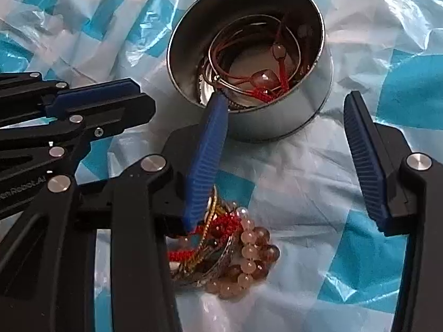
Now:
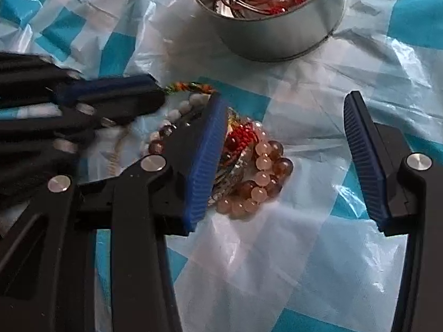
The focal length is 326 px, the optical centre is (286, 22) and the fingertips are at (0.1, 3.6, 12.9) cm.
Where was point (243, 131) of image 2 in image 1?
[228, 218]
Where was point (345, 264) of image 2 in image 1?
out of view
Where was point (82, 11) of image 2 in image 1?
[67, 75]
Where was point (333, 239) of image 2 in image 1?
[319, 324]
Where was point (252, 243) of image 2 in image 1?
[241, 323]
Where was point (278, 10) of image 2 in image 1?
[261, 92]
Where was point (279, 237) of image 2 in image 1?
[267, 319]
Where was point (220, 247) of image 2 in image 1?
[211, 326]
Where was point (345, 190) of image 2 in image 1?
[332, 275]
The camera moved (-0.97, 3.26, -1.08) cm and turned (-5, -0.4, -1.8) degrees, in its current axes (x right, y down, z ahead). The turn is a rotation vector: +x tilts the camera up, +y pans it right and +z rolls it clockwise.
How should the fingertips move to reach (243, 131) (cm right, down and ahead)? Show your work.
In image 1: (228, 218)
Lens distortion: too large to triangulate
Depth by eye ≈ 16.9 cm
Right of the camera ≈ -2.3 cm
Down from the camera ≈ 5.9 cm
From the fingertips = (right, down, depth) − fingertips = (-2.3, 5.9, 16.9) − (0.1, 3.6, 12.9) = (-2.4, 2.3, 4.0) cm
If I closed now, would that point be between the fingertips? no
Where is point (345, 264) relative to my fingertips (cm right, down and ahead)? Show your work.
In image 1: out of view, so can't triangulate
Depth by eye ≈ 11.7 cm
Right of the camera ≈ 2.7 cm
Down from the camera ≈ 11.1 cm
From the fingertips = (right, down, depth) − fingertips = (2.7, 11.1, 11.7) − (0.1, 3.6, 12.9) = (2.6, 7.5, -1.2) cm
If I closed now, would that point be between the fingertips? no
